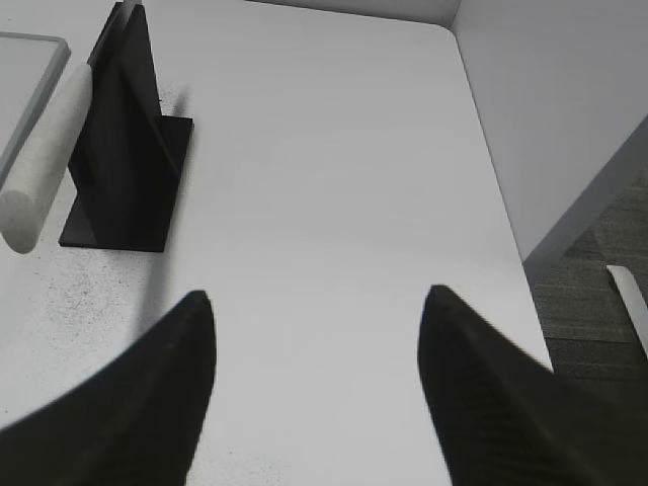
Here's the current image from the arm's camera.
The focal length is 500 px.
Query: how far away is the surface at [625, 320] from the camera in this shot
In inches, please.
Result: 50.6 inches.
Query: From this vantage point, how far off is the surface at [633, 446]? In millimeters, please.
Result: 61 millimeters.
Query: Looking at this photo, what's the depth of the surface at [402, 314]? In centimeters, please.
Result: 39.3 centimeters.
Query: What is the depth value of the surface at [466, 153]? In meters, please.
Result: 0.513 meters.
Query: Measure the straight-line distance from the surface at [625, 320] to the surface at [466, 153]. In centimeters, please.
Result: 104.3 centimeters.
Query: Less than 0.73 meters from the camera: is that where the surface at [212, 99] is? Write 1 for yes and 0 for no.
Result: 1
